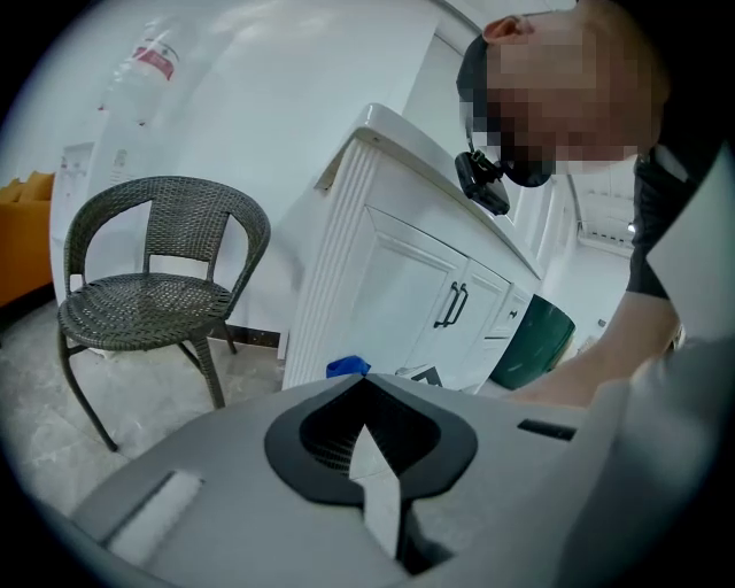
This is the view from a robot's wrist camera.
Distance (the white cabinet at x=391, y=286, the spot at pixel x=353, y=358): 171 mm
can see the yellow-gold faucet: no
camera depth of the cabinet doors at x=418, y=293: 360 mm
